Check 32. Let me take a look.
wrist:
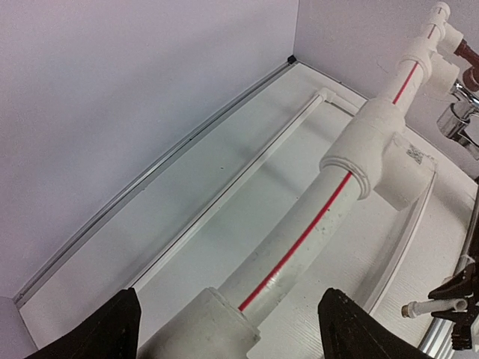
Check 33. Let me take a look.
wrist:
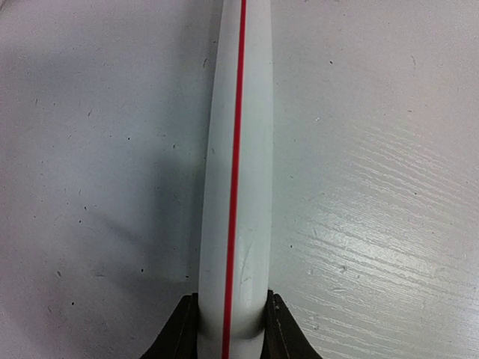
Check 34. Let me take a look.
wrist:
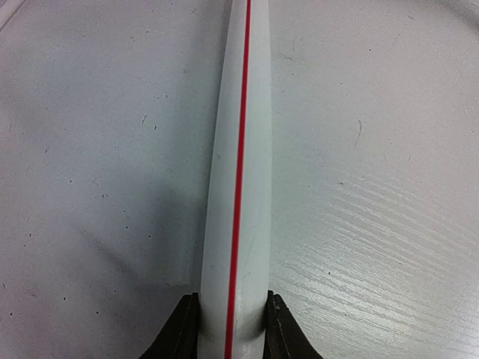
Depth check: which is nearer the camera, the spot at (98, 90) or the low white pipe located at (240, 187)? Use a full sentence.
Between the spot at (98, 90) and the low white pipe located at (240, 187), the one closer to the camera is the low white pipe located at (240, 187).
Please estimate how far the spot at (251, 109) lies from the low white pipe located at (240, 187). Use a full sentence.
Going straight from the spot at (251, 109) to the low white pipe located at (240, 187) covers 0.041 meters.
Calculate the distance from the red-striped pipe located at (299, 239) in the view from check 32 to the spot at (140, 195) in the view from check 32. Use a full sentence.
Measured point to point, the red-striped pipe located at (299, 239) in the view from check 32 and the spot at (140, 195) in the view from check 32 are 0.532 meters apart.
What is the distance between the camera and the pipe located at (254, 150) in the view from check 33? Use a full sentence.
The estimated depth of the pipe located at (254, 150) in the view from check 33 from the camera is 0.107 meters.
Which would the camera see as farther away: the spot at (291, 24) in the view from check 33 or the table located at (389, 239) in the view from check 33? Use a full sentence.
Of the spot at (291, 24) in the view from check 33 and the table located at (389, 239) in the view from check 33, the camera is farther from the spot at (291, 24) in the view from check 33.
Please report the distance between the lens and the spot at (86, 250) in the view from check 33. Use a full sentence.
The distance from the camera to the spot at (86, 250) in the view from check 33 is 0.119 meters.
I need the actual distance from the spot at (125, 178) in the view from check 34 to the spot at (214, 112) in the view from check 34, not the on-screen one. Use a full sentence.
The straight-line distance between the spot at (125, 178) in the view from check 34 and the spot at (214, 112) in the view from check 34 is 0.058 meters.
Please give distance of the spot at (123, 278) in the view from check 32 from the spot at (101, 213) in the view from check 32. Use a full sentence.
The 3D distance between the spot at (123, 278) in the view from check 32 and the spot at (101, 213) in the view from check 32 comes to 0.177 meters.
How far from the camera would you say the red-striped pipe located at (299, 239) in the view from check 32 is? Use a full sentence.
The red-striped pipe located at (299, 239) in the view from check 32 sits 0.111 meters from the camera.
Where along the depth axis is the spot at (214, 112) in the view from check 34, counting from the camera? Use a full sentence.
In camera coordinates, the spot at (214, 112) in the view from check 34 has a depth of 0.132 meters.
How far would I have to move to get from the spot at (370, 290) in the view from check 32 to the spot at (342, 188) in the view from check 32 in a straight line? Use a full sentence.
Going straight from the spot at (370, 290) in the view from check 32 to the spot at (342, 188) in the view from check 32 covers 0.447 meters.
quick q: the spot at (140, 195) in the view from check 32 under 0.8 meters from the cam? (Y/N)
Y
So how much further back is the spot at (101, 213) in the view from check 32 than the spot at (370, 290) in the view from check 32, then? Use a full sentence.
From the viewpoint, the spot at (101, 213) in the view from check 32 is farther than the spot at (370, 290) in the view from check 32 by approximately 0.128 meters.
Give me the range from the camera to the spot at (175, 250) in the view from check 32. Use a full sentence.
The range from the camera to the spot at (175, 250) in the view from check 32 is 0.502 meters.
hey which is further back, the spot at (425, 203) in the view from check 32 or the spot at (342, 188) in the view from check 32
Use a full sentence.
Of the spot at (425, 203) in the view from check 32 and the spot at (342, 188) in the view from check 32, the one with the larger depth is the spot at (425, 203) in the view from check 32.
